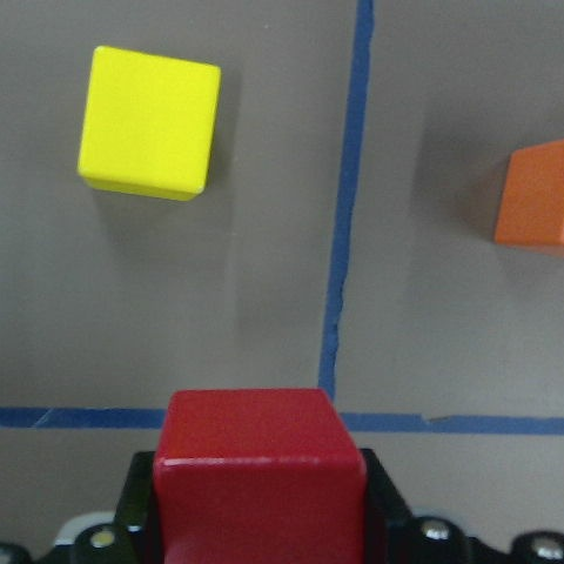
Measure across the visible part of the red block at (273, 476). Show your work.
True size ≈ 5.1 cm
Edge pixels: (153, 476), (366, 476)
Size in the image = 366 − 153 = 213 px
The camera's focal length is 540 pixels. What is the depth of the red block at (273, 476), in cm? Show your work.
Depth = focal length × true size / size in the image = 540 × 5.1 / 213 = 12.9 cm
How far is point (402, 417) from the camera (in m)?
0.287
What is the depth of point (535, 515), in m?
0.303
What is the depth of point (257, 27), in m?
0.262
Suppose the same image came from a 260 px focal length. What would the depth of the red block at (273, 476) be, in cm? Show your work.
Depth = focal length × true size / size in the image = 260 × 5.1 / 213 = 6.2 cm
